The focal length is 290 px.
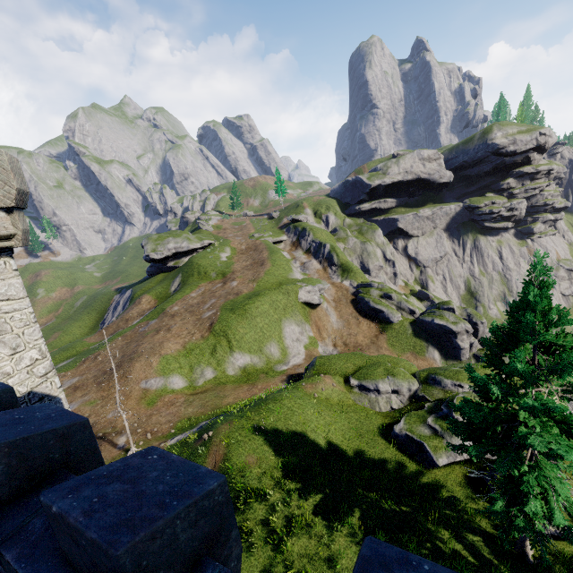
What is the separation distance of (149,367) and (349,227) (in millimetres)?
50591

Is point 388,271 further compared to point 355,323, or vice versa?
point 388,271

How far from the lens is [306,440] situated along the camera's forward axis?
57.0 ft

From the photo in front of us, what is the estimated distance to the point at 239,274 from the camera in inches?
1716

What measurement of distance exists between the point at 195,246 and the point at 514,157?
69638 mm

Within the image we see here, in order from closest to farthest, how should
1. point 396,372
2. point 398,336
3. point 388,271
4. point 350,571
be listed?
point 350,571, point 396,372, point 398,336, point 388,271

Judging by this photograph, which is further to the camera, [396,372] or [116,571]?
[396,372]

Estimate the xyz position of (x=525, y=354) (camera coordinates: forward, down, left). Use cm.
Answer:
(1070, 256, -895)

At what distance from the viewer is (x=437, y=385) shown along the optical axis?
2177 centimetres

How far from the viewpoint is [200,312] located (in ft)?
117

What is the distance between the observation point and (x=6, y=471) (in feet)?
12.9

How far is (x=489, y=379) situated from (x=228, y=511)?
10947 millimetres

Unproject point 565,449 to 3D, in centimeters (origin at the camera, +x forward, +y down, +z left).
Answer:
(878, 501, -855)

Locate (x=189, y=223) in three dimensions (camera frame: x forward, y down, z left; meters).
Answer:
(78.12, -17.21, 26.49)

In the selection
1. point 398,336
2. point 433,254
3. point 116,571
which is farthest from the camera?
point 433,254

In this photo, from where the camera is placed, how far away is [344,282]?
44.8 meters

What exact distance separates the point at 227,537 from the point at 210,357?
2805cm

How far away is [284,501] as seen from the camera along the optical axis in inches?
556

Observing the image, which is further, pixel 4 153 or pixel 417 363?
pixel 417 363

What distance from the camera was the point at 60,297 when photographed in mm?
71688

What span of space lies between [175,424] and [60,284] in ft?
243

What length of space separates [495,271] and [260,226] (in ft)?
177

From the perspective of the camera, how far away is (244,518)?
13766 mm
